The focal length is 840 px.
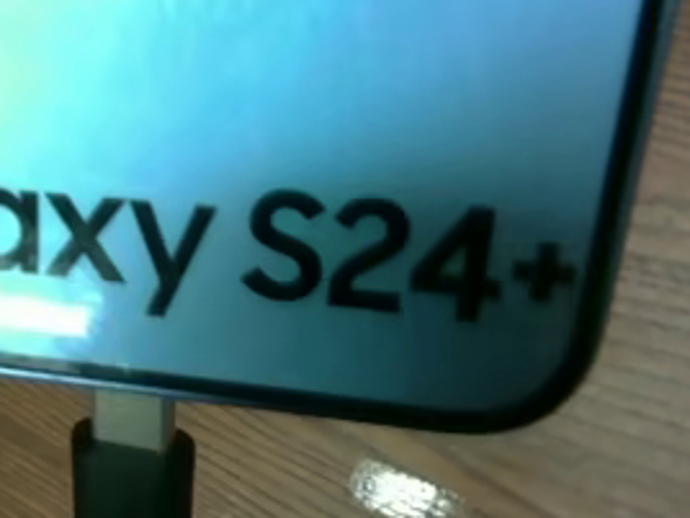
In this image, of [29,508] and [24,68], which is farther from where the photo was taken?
[29,508]

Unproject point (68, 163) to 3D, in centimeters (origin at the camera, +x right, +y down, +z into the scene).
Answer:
(-2.2, -0.8, 6.4)

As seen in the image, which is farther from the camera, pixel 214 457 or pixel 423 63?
pixel 214 457

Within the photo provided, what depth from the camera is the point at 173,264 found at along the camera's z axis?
0.215 ft

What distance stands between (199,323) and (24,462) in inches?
12.55

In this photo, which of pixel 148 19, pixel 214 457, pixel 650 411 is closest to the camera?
pixel 148 19

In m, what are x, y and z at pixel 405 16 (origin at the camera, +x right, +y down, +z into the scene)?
(0.004, -0.017, 0.062)

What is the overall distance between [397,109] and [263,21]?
12mm

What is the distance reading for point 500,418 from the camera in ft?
0.226

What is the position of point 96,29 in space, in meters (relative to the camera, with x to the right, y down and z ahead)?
(-0.019, -0.017, 0.062)

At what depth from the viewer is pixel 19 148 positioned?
6.3cm

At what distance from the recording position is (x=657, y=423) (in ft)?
1.001

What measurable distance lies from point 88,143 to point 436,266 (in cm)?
2.8

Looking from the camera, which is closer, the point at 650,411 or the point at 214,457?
the point at 650,411

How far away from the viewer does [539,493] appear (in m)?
0.307

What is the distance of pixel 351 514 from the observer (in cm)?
31.6

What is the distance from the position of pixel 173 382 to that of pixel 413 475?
0.260 m

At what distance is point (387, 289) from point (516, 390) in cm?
1.3

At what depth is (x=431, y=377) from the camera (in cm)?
6.8

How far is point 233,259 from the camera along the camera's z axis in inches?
2.58

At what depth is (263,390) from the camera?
68 millimetres

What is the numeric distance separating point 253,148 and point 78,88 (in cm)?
1.4

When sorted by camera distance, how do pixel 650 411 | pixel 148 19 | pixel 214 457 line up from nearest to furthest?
pixel 148 19, pixel 650 411, pixel 214 457
